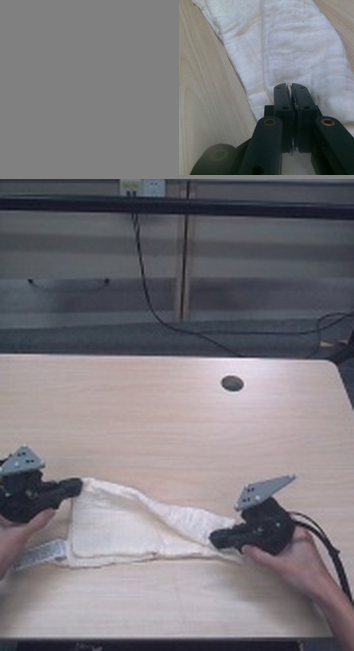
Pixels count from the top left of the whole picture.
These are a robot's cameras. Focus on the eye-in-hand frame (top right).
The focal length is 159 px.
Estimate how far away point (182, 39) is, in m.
0.176
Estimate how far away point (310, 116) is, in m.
0.074
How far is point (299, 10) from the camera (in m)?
0.145
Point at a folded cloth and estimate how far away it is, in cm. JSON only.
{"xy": [295, 44], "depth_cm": 12.4}
